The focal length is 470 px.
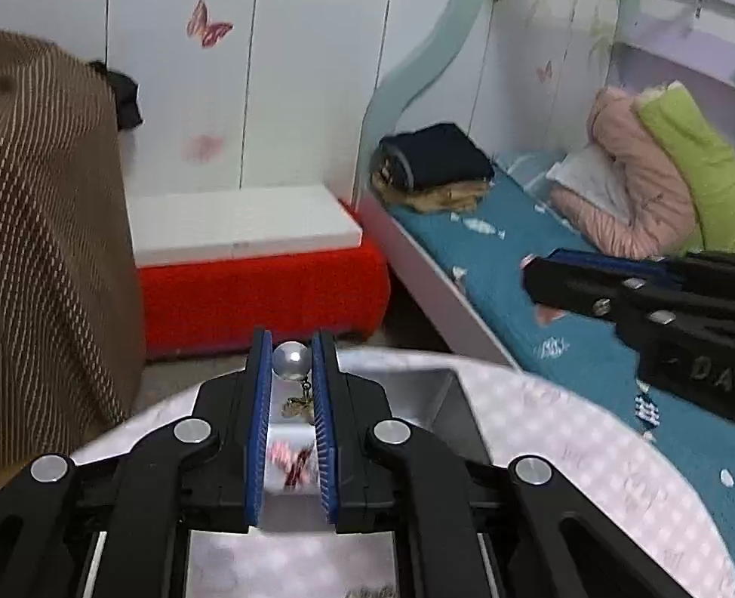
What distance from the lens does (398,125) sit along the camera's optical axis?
4.613 ft

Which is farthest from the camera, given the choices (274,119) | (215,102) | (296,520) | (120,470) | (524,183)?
(524,183)

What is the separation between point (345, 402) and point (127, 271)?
0.93 meters

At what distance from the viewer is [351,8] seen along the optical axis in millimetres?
1124

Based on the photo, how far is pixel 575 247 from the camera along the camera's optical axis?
1.28 metres

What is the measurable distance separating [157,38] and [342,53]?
0.53m

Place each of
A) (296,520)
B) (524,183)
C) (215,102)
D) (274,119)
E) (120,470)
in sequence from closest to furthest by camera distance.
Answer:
(120,470), (296,520), (215,102), (274,119), (524,183)

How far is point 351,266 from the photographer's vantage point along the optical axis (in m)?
1.23

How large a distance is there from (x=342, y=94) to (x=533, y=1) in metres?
0.80

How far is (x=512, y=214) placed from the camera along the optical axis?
1379 millimetres

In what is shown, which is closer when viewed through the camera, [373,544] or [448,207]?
[373,544]

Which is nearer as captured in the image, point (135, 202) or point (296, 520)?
point (296, 520)

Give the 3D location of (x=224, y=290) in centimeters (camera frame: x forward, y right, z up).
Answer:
(111.3, -35.3, 1.8)

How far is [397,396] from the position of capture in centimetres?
34.9

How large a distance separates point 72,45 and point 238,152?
1.888ft

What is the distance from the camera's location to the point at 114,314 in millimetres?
775

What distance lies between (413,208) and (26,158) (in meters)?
1.02

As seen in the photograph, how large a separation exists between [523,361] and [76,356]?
79.5 centimetres

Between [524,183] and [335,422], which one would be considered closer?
[335,422]

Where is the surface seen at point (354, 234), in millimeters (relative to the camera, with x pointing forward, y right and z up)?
(1226, -35, 171)

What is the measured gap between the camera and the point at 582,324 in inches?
39.17

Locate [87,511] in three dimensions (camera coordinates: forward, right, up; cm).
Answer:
(6.3, -4.5, -3.9)

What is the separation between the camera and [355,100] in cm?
131.0
